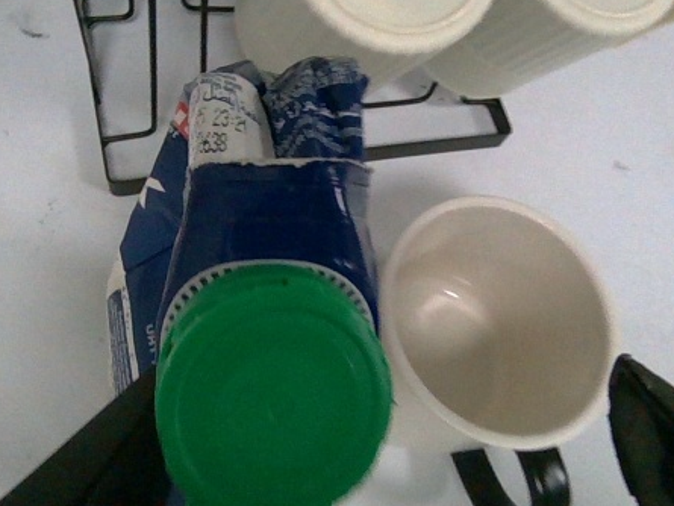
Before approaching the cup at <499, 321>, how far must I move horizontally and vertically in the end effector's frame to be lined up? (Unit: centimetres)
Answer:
right 7.4 centimetres; down 11.8 centimetres
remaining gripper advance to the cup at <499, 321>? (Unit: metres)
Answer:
0.158 metres
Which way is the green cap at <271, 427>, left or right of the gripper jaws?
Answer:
left
